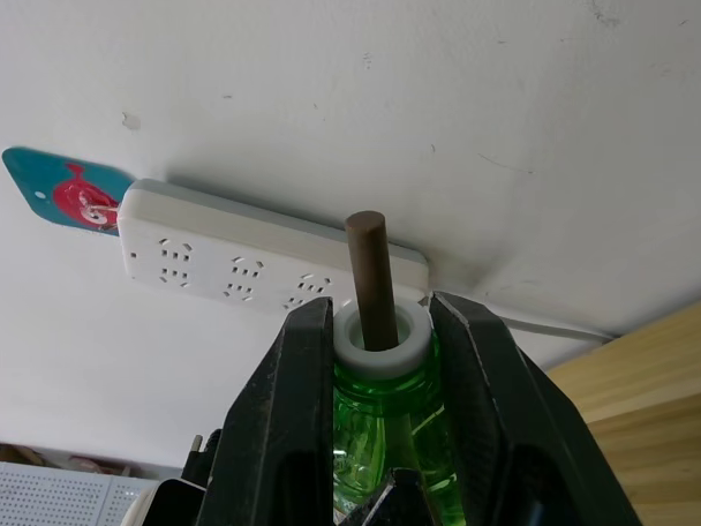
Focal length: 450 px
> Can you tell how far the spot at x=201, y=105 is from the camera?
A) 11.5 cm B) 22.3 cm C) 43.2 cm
B)
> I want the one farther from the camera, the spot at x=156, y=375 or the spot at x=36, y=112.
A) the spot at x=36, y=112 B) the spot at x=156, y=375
B)
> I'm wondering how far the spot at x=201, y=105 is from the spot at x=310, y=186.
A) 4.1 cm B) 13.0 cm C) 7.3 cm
C)
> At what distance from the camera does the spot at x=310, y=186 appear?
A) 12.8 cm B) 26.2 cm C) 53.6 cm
B)
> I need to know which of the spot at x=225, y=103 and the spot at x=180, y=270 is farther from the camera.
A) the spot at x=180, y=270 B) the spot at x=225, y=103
A)
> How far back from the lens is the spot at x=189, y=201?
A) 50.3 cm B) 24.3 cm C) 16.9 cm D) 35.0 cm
B)
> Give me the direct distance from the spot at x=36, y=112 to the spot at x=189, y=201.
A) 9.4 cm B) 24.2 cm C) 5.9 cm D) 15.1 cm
A)
